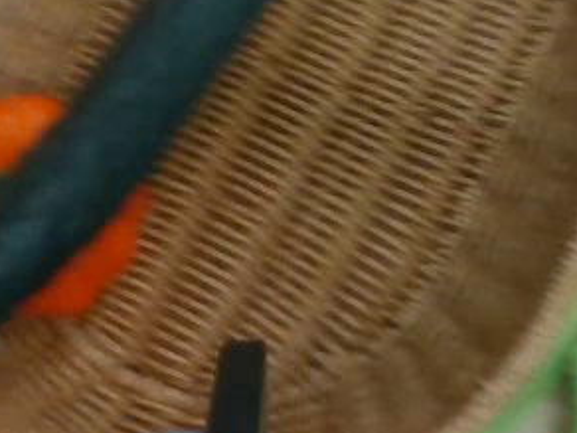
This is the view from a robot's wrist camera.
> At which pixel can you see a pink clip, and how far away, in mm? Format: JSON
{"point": null, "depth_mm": null}
> basket visible? Format: JSON
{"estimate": true}
> How far is the cucumber @ (129,105) from where the picture was taken? (in mm) Format: JSON
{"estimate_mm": 398}
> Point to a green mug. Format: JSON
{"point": null}
